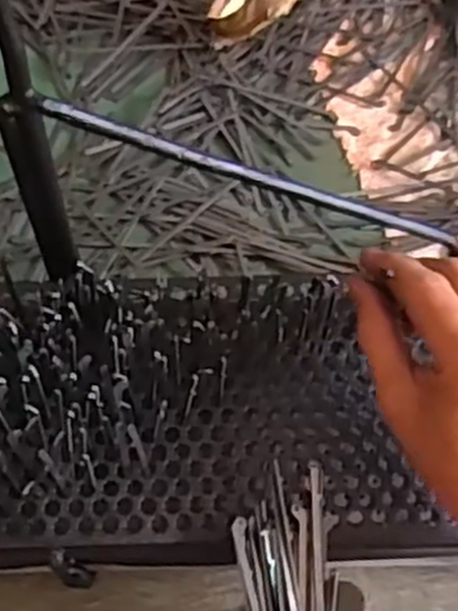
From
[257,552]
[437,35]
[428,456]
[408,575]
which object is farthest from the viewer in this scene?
[437,35]

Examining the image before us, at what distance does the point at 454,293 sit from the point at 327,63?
354 millimetres

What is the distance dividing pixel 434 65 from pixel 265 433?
0.352 m

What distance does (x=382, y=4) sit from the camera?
0.649 meters

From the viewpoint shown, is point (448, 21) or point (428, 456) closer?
point (428, 456)

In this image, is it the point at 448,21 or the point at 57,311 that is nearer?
the point at 57,311

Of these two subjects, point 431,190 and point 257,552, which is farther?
point 431,190

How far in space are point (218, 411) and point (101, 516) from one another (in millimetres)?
78

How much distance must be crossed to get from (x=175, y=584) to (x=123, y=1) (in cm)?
44.0

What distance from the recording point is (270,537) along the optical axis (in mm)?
370

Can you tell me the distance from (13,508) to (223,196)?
0.881ft

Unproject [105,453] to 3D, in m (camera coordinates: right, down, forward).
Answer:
(-0.063, 0.075, 0.402)

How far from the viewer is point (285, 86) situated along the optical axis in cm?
61.1

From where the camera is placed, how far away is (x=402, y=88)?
2.013 ft

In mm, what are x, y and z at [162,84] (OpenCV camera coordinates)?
(-51, -170, 612)

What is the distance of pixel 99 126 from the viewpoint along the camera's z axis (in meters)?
0.325

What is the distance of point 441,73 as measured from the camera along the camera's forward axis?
617mm

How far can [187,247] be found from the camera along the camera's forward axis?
1.793 ft

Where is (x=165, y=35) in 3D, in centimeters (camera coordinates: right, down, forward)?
(-5.1, -21.2, 62.5)

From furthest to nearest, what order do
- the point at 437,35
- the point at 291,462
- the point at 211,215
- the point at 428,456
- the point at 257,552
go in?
the point at 437,35 → the point at 211,215 → the point at 291,462 → the point at 257,552 → the point at 428,456

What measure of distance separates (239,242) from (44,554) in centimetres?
25.0

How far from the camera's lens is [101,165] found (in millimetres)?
575

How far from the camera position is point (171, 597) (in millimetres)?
444
